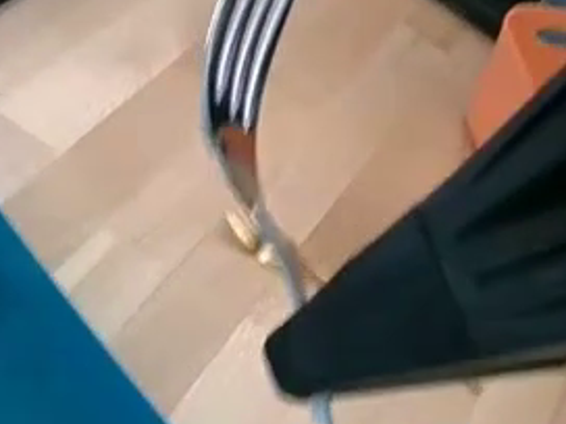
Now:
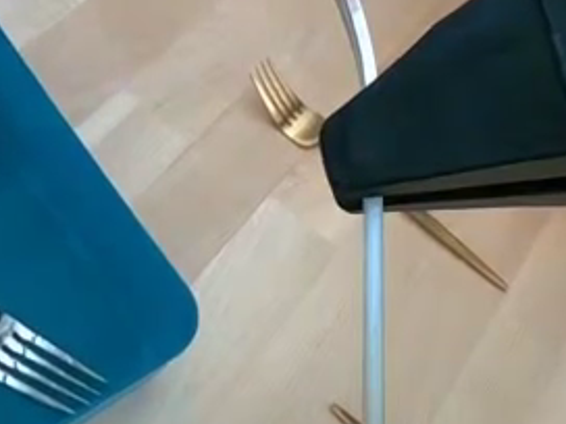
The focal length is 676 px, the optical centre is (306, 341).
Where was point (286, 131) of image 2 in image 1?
[257, 257]
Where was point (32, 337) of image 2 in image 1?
out of view
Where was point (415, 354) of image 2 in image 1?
out of view
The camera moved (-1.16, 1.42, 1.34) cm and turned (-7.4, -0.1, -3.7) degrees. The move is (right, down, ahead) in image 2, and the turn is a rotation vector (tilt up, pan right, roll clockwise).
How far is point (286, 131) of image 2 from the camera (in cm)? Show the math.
Same point in image 1: (257, 257)
Lens distortion: small
Corrected for the turn = (257, 257) rotated by (7.4, 0.1, 3.7) degrees = (265, 163)
Parallax in y = 163 - 131 = 32 px
Pixels from centre = 163 - 341 = -178 px
Depth = (focal length · move down - pixels from centre · move ahead) / parallax = (676 · 1.42 - (-178) · 1.34) / 32 = (959.92 - (-238.52)) / 32 = 1198.44 / 32 = 37.5 cm
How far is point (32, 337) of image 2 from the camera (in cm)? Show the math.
Same point in image 1: out of view, so can't triangulate
Depth by eye ≈ 29.5 cm
